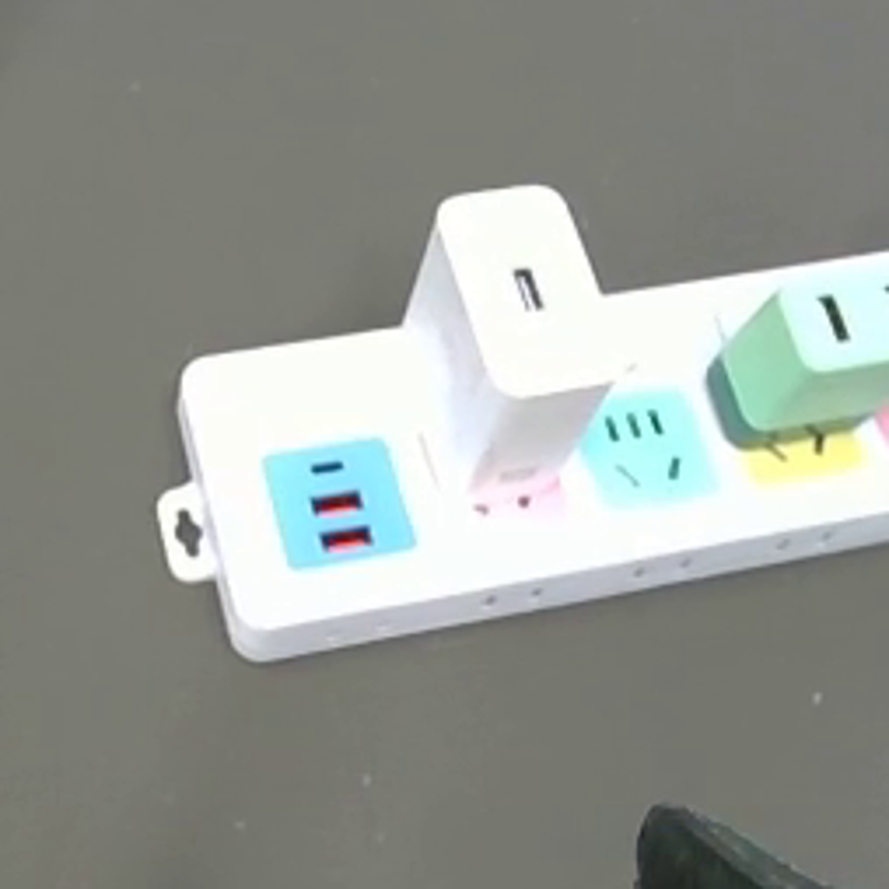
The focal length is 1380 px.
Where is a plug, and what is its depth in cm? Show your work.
Location: (505, 306)
Opposite edges: (487, 192), (542, 481)
Size in pixels = √((542 - 487)² + (481 - 192)²) = 294 px
Physical size ≈ 7.1 cm
Distance from the camera = focal length × physical size / size in pixels = 1380 × 7.1 / 294 = 33.3 cm
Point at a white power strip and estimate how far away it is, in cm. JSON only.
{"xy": [323, 523], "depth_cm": 34.9}
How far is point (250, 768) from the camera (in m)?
0.353
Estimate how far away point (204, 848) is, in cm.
34.5
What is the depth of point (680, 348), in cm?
37.4
